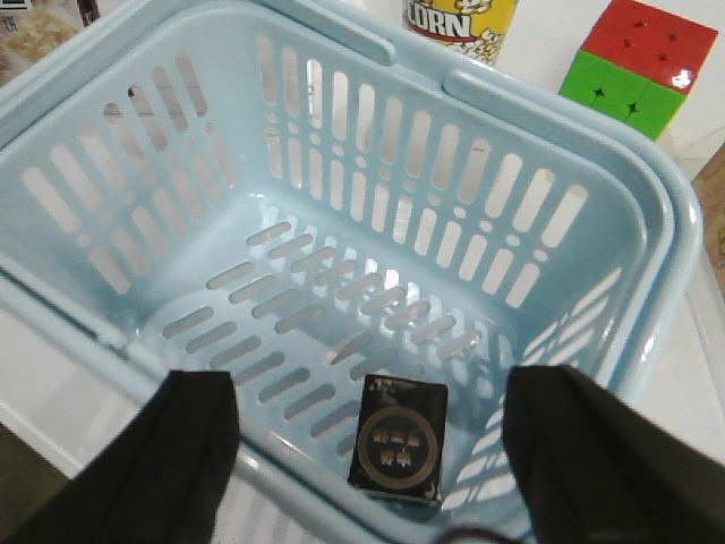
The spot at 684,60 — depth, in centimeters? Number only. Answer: 43.8
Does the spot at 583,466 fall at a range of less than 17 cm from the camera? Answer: yep
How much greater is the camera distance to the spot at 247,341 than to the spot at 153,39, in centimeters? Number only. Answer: 9.0
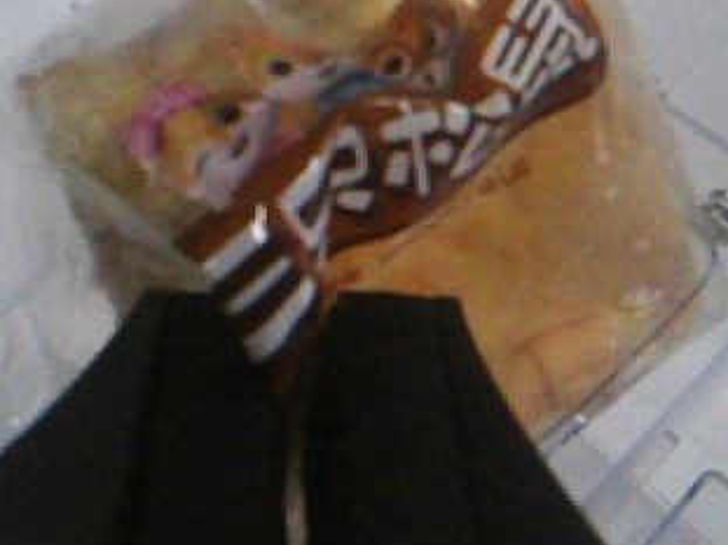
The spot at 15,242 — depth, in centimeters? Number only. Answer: 31.6
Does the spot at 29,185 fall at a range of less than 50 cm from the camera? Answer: yep
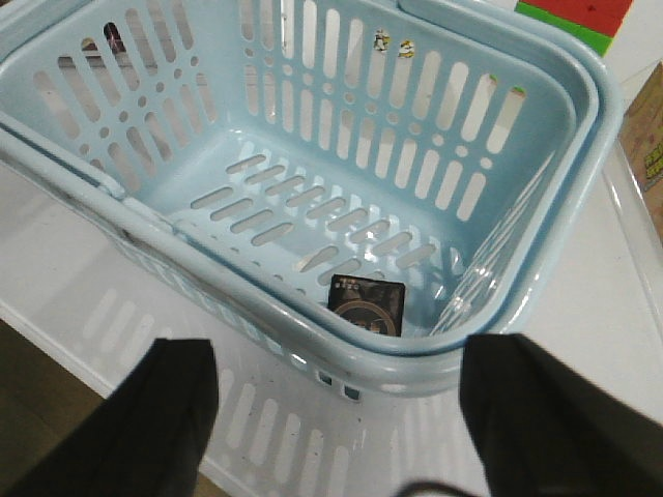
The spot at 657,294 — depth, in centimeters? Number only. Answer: 41.2
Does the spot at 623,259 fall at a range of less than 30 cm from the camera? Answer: nope
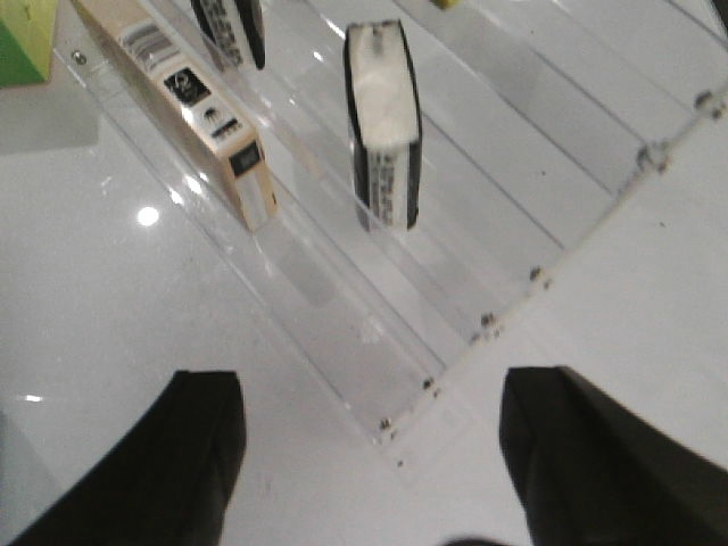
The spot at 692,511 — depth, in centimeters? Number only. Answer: 6.8
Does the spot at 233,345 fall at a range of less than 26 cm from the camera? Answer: nope
